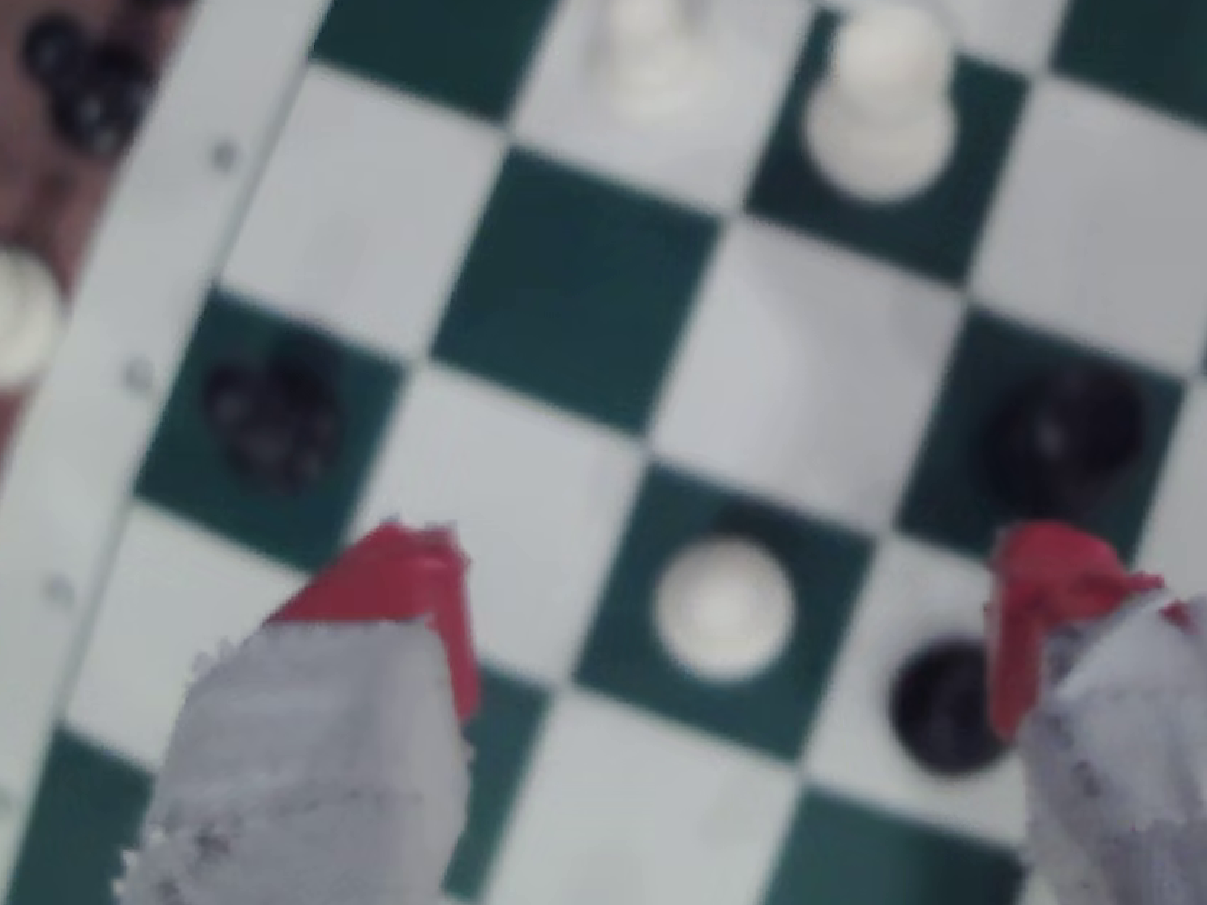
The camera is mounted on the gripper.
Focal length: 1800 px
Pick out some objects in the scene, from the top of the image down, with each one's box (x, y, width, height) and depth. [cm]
- white chess piece: [802, 3, 155, 201], 25.1 cm
- black chess piece: [20, 12, 135, 147], 26.6 cm
- black chess piece: [204, 359, 140, 137], 24.7 cm
- black chess piece: [980, 361, 166, 162], 24.6 cm
- white chess piece: [653, 536, 143, 146], 24.8 cm
- black chess piece: [888, 638, 118, 138], 24.7 cm

